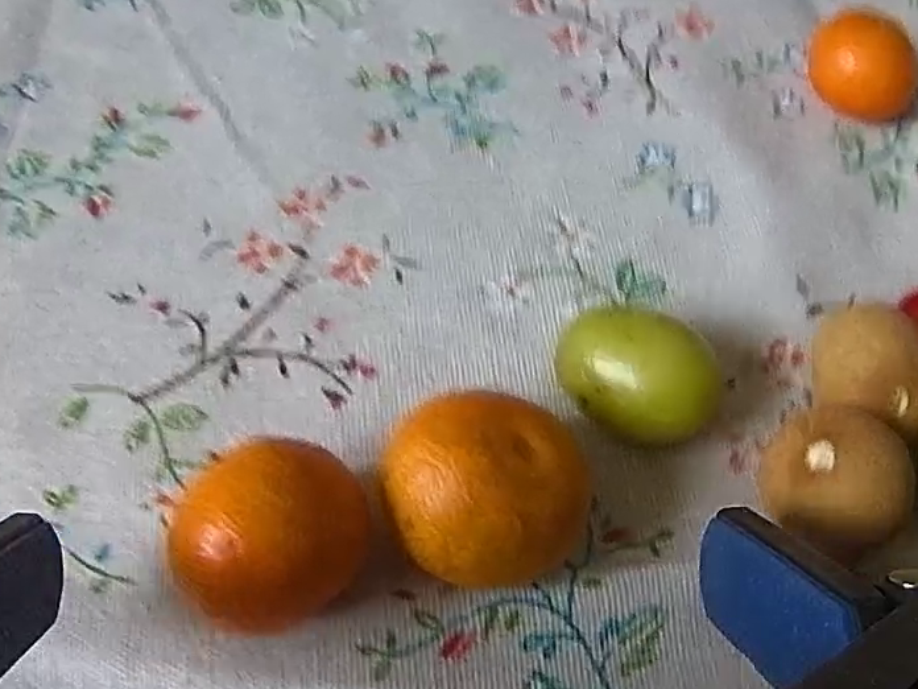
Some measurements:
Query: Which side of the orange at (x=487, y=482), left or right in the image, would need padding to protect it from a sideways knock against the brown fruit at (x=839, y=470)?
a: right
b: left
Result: a
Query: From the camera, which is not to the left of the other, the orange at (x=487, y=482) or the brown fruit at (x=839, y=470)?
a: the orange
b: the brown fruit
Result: b
